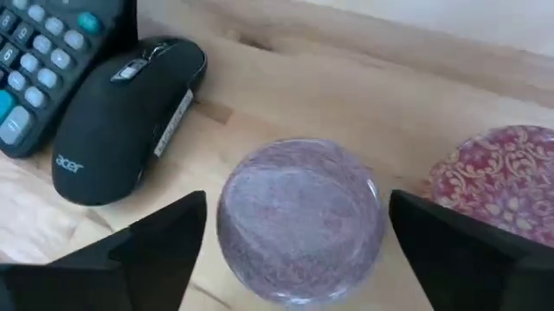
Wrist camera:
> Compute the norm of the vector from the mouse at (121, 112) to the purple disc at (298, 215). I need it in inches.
My estimate is 4.5 inches.
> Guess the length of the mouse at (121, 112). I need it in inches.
It's about 4.4 inches long.
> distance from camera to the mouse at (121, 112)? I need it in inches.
I'd say 6.0 inches.
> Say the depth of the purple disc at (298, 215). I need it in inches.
Its depth is about 3.8 inches.
